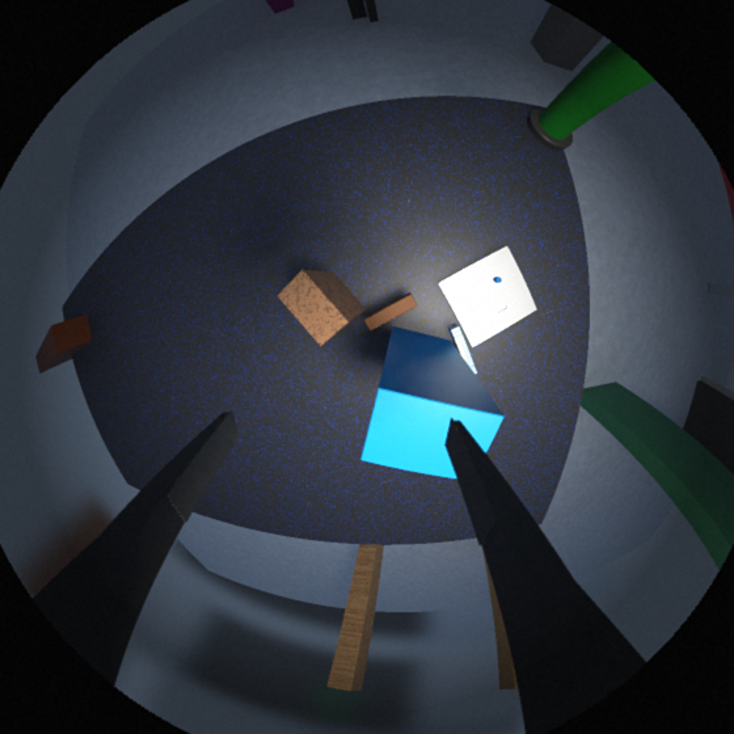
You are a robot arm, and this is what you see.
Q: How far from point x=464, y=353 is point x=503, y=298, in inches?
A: ~4 inches.
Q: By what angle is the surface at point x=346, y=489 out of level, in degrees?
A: ~0°.
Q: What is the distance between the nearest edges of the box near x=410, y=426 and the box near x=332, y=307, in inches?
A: ~2 inches.
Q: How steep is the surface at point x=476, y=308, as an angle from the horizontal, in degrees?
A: ~0°.
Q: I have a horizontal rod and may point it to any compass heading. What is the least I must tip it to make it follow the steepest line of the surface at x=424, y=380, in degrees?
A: ~90°.
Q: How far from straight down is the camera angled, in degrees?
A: ~21°.
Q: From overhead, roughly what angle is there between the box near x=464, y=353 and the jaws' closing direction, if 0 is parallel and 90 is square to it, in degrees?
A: ~61°.
